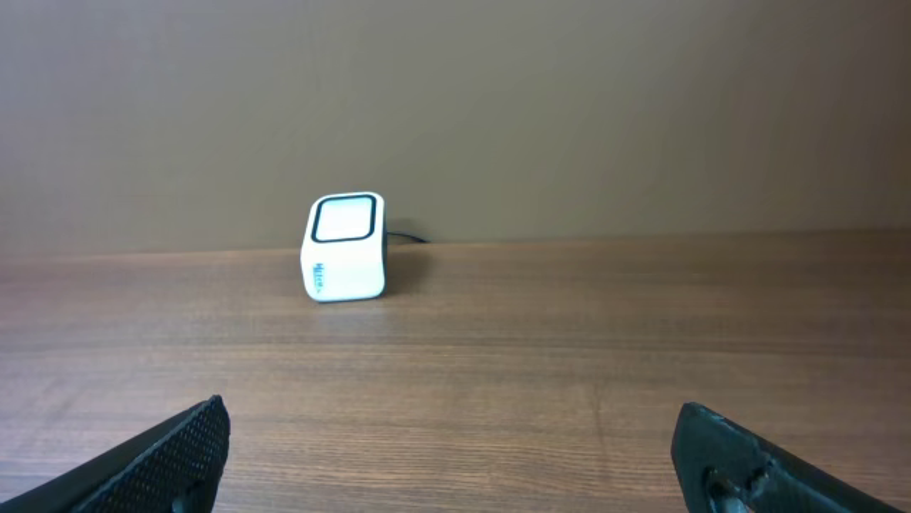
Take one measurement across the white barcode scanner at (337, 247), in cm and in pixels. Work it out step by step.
True size: about 9.2 cm
Endpoints: (302, 247), (385, 247)
Size in the image = 385 - 302 = 83 px
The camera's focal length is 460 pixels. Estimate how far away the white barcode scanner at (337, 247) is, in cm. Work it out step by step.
Depth = focal length * true size / size in the image = 460 * 9.2 / 83 = 51.0 cm
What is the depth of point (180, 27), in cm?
55.0
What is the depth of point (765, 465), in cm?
6.8
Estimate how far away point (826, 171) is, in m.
0.56
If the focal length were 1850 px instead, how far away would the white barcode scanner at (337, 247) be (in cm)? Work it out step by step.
Depth = focal length * true size / size in the image = 1850 * 9.2 / 83 = 205.1 cm
